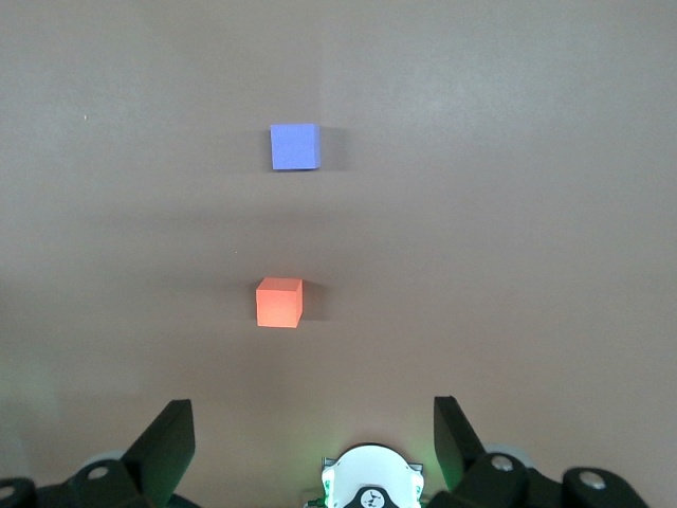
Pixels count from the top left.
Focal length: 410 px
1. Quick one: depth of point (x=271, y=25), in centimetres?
It's roughly 57 cm from the lens.
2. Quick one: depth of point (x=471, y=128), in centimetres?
It's roughly 59 cm from the lens.
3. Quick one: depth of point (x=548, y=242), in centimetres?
It's roughly 62 cm from the lens.
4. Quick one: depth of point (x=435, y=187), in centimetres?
It's roughly 62 cm from the lens.
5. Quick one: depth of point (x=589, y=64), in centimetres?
It's roughly 55 cm from the lens.
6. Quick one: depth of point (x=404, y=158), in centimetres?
It's roughly 61 cm from the lens.
